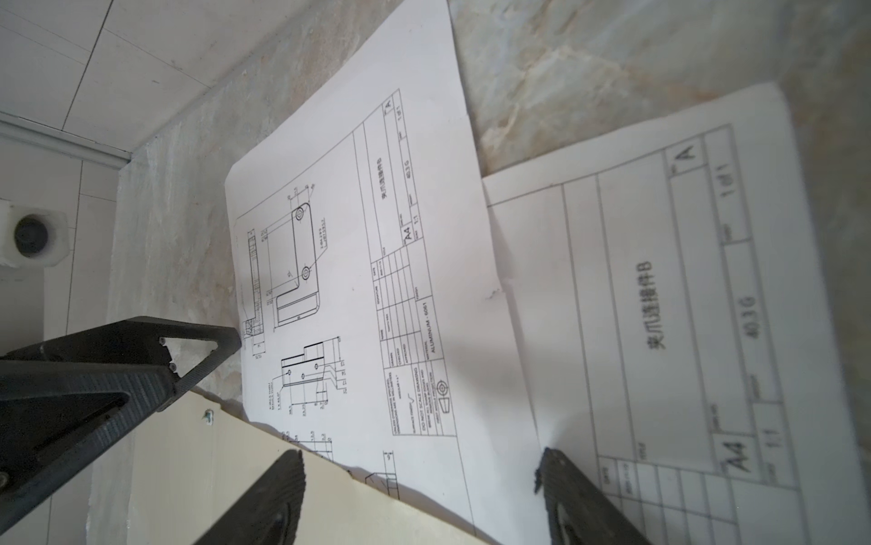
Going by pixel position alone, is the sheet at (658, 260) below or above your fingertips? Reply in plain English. In the 2D image, the sheet at (658, 260) is above the fingertips.
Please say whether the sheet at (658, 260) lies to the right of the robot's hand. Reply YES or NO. YES
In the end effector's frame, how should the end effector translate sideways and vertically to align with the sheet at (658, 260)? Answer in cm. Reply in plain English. The in-plane displacement from the gripper axis to the sheet at (658, 260) amounts to 6.6 centimeters to the right and 5.7 centimeters up.
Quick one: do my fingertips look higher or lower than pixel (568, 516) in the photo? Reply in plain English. In the photo, the fingertips appear higher than pixel (568, 516).
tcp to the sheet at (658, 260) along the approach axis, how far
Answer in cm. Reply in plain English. Counting only the direction the gripper points, the sheet at (658, 260) is ahead of the jaw tips by 1.6 centimeters.
